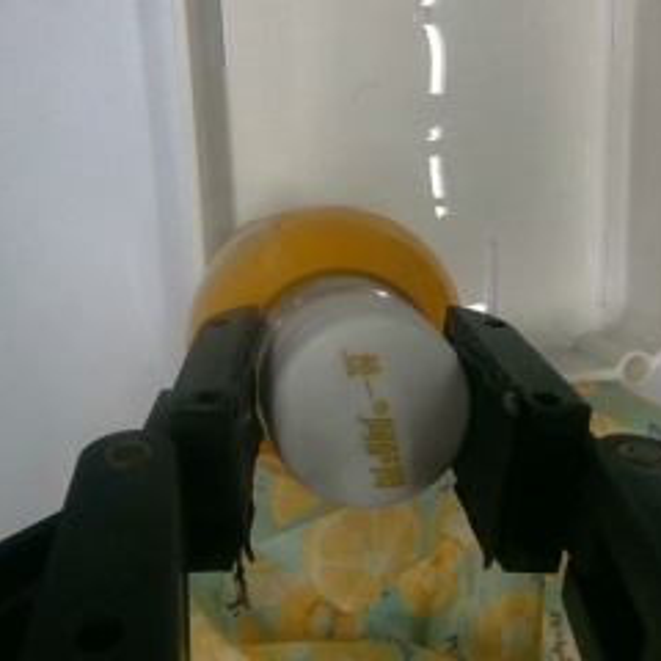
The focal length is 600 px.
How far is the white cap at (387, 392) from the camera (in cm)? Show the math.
Real size ≈ 3.0 cm
Endpoints: (265, 392), (466, 392)
Size in pixels = 466 − 265 = 201 px
Distance = focal length × real size / size in pixels = 600 × 3.0 / 201 = 9.0 cm
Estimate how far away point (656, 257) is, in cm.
26.6
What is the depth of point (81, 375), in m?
0.270
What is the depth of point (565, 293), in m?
0.284
